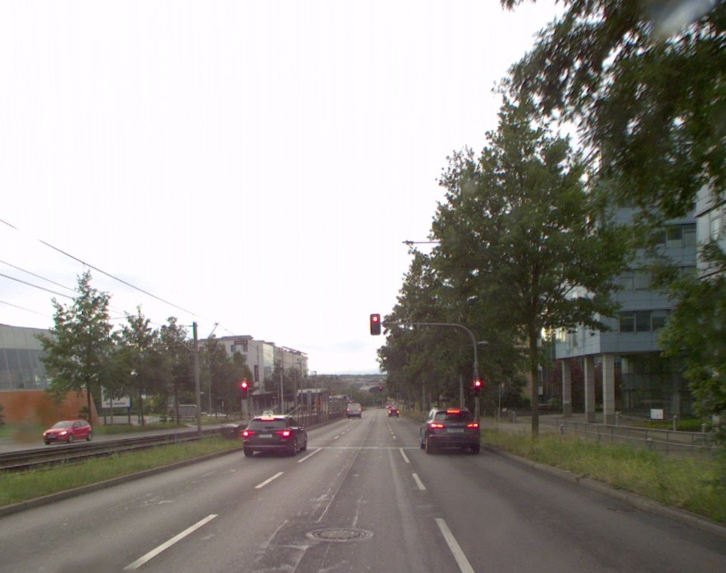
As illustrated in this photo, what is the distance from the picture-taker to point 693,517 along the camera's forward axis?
7.56 metres

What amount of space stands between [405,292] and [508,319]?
15.6 meters

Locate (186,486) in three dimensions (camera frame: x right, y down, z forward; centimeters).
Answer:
(-361, 397, 1106)

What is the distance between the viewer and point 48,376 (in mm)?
51321

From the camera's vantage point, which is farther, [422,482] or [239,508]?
[422,482]

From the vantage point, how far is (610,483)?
10658mm

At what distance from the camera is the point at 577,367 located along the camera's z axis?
73.5 m

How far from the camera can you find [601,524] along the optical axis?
7602 mm

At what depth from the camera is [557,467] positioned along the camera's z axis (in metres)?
13.8

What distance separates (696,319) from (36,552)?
329 inches

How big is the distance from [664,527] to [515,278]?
48.7ft

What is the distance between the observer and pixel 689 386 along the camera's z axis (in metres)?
7.56

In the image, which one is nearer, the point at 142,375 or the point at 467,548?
the point at 467,548

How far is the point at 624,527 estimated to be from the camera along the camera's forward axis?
730 cm

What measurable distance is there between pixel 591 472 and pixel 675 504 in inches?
151

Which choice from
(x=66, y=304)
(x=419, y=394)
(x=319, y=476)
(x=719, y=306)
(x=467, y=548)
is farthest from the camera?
(x=419, y=394)

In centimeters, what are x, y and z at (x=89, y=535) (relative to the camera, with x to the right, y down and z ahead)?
(-340, 300, 650)

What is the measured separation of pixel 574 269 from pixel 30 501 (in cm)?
1690

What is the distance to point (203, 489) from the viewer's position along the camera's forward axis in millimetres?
10606

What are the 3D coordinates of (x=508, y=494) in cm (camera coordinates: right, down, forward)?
(260, 369, 1027)

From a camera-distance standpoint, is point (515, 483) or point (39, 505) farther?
point (515, 483)

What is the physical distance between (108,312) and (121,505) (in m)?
48.9

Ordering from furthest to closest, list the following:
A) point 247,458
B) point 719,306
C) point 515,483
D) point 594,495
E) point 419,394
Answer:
1. point 419,394
2. point 247,458
3. point 515,483
4. point 594,495
5. point 719,306
